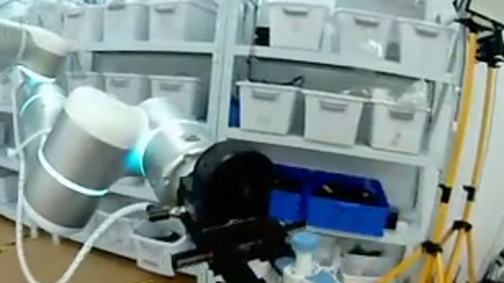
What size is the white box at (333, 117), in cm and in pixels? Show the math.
True size ≈ 25.6 cm
Edge pixels: (304, 113), (359, 122)
Size in pixels = √((359 - 304)² + (122 - 113)²) = 56 px
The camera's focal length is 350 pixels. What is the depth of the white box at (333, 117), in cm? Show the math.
Distance = focal length × true size / size in pixels = 350 × 25.6 / 56 = 160.0 cm
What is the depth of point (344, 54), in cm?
156.1
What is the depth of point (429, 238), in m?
1.544
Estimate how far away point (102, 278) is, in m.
1.875
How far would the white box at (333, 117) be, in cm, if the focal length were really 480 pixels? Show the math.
Distance = focal length × true size / size in pixels = 480 × 25.6 / 56 = 219.4 cm
